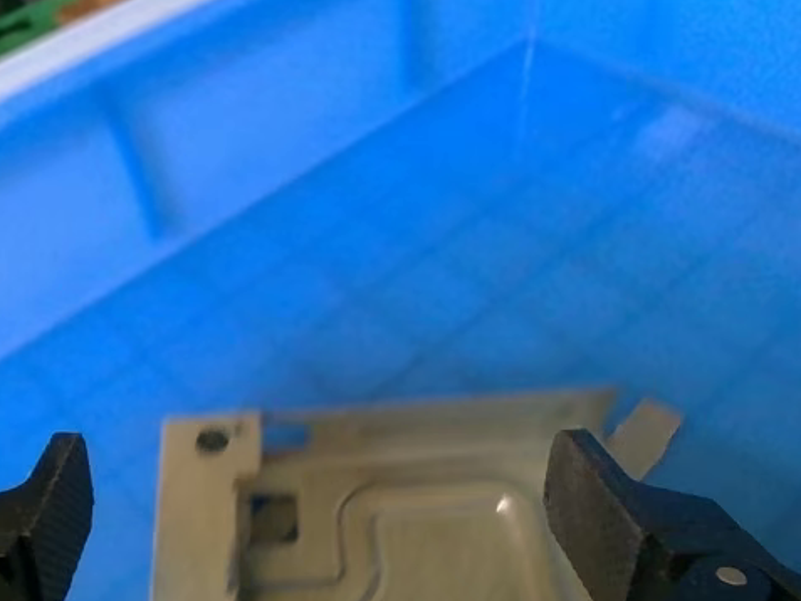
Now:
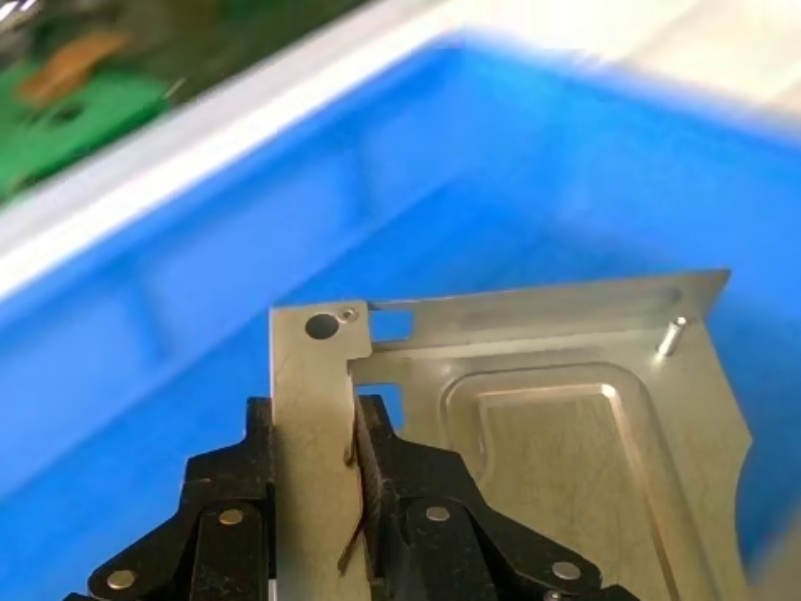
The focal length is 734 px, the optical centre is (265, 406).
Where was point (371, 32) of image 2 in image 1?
out of view
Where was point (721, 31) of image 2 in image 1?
out of view
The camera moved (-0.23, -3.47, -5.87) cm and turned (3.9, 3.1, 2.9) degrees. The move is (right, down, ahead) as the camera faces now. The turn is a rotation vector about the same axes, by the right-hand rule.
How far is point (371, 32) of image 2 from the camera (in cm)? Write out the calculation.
In image 1: out of view, so can't triangulate
Depth: about 57.9 cm
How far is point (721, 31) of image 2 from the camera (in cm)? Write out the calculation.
In image 1: out of view, so can't triangulate
Depth: about 45.1 cm
